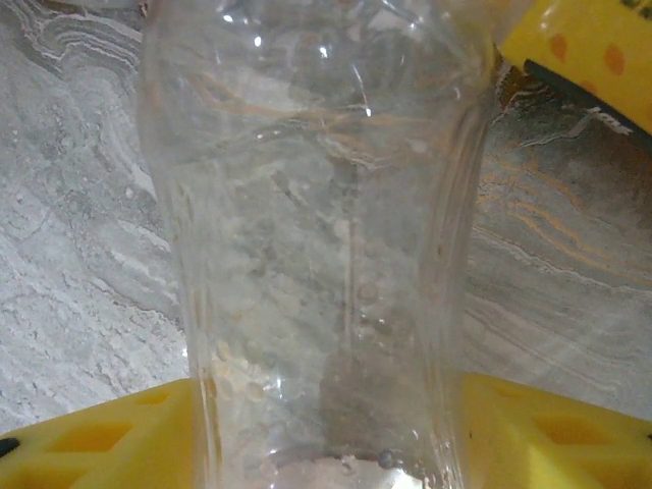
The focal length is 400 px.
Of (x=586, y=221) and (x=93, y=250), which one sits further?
(x=93, y=250)

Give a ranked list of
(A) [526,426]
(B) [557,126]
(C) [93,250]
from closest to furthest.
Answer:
(A) [526,426] → (B) [557,126] → (C) [93,250]

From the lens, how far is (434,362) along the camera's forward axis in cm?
11.0

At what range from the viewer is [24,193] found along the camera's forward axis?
0.401ft

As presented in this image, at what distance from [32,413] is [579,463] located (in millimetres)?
157

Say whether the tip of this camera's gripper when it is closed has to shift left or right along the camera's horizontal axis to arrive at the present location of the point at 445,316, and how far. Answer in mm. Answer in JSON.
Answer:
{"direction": "right", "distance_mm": 31}

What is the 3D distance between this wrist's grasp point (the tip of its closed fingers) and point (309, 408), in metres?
0.028

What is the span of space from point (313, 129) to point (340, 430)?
87 millimetres

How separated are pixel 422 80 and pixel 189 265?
3.23 inches

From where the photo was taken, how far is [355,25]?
102 mm

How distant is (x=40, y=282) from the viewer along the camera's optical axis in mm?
125

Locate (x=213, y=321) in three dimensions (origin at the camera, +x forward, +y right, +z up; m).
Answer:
(0.118, -0.034, -0.023)

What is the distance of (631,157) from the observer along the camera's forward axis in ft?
0.317

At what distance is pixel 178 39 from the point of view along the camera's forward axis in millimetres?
109

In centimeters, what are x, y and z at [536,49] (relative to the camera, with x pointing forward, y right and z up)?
(6.3, 3.4, 3.1)

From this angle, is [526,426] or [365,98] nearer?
[526,426]

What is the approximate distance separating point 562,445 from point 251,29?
0.375 ft

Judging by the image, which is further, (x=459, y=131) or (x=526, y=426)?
(x=459, y=131)

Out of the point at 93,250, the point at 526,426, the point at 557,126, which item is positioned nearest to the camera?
the point at 526,426

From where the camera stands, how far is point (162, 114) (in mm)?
112

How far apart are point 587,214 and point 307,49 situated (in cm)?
8.4

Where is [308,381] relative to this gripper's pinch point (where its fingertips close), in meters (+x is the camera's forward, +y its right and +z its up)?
(0.023, -0.007, -0.005)

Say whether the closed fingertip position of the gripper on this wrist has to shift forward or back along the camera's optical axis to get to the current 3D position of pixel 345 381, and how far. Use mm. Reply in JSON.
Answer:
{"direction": "forward", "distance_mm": 21}

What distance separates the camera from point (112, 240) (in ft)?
0.393

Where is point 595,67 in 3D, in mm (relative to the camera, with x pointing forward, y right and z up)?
(59, 40, 27)

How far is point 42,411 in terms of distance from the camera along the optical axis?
0.432ft

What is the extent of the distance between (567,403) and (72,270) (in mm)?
136
